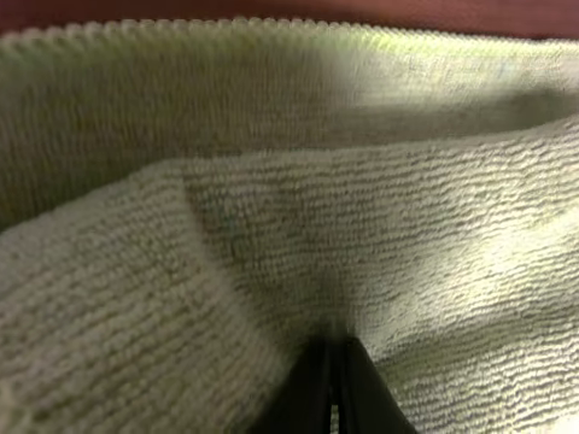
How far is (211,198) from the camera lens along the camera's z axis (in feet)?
0.302

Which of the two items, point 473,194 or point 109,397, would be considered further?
point 473,194

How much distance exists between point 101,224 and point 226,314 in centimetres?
3.1

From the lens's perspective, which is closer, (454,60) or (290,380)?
(290,380)

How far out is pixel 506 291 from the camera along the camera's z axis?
0.112 meters

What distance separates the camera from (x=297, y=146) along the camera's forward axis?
10.5 cm

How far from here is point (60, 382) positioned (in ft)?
0.219

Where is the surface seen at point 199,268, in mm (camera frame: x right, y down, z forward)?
(-19, 11, 85)

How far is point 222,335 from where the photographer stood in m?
0.083

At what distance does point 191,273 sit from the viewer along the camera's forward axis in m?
0.083

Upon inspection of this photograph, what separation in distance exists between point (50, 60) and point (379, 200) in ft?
0.255

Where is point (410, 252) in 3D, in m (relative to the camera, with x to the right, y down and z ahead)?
(0.031, 0.009, 0.097)

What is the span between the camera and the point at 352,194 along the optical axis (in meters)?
0.096

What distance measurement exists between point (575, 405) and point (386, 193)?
9.2cm

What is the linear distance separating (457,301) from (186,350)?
0.074m

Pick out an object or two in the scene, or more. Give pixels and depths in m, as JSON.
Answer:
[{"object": "cloth", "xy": [425, 217], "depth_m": 0.099}]

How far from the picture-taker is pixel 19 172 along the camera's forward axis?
89 mm

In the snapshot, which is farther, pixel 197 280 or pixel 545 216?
pixel 545 216
